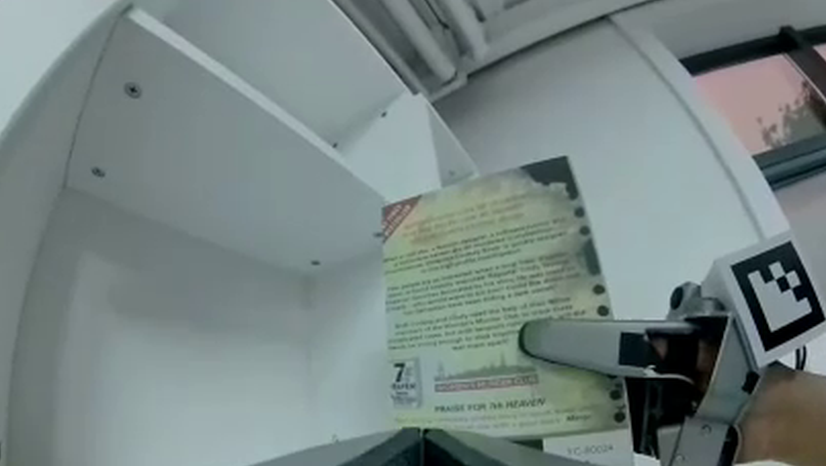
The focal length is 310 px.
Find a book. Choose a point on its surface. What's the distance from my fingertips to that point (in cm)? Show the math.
Where the fingertips would meet: pixel (439, 421), depth ≈ 11.0 cm
Book: pixel (490, 300), depth ≈ 22.3 cm
Ahead = object depth - fingertip depth = 22.3 - 11.0 = 11.3 cm
Right of the fingertips ≈ 4.5 cm
Down from the fingertips ≈ -3.7 cm
Straight-line distance = sqrt(ahead^2 + right^2 + down^2) = sqrt(11.3^2 + 4.5^2 + (-3.7)^2) = 12.7 cm
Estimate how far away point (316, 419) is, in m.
0.439
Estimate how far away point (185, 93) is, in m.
0.182
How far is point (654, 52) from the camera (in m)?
0.898
